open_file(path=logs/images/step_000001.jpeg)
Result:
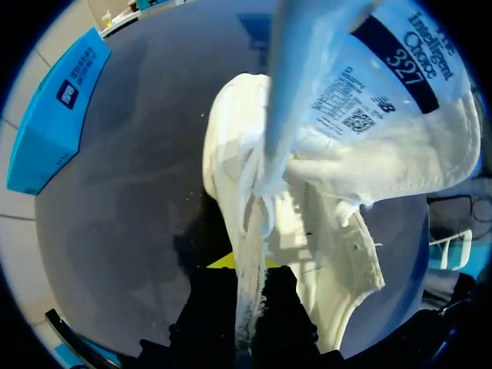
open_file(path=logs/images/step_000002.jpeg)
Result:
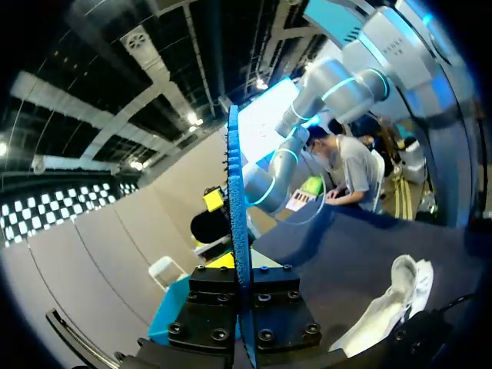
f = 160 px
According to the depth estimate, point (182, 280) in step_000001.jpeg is 15.1 cm from the camera.
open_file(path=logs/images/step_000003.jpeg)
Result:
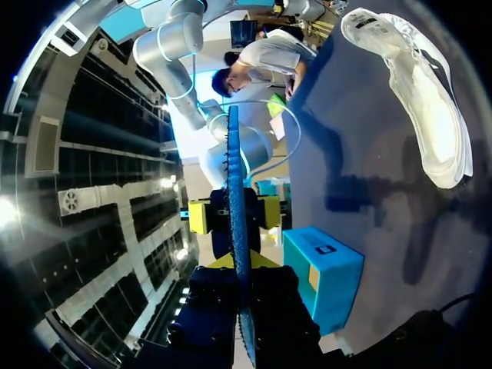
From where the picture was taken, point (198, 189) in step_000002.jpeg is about 241.4 cm away.
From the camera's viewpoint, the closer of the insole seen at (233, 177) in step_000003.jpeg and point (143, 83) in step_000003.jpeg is the insole seen at (233, 177) in step_000003.jpeg.
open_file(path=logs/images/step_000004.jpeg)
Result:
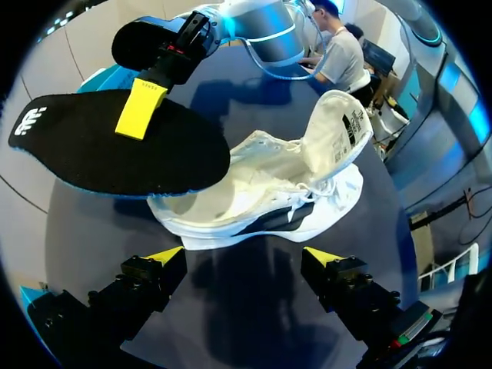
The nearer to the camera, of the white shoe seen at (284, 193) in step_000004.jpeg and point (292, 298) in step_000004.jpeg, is the white shoe seen at (284, 193) in step_000004.jpeg.
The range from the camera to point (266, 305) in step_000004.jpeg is 17.5 cm.
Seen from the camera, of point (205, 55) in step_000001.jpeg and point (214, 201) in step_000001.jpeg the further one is point (205, 55) in step_000001.jpeg.
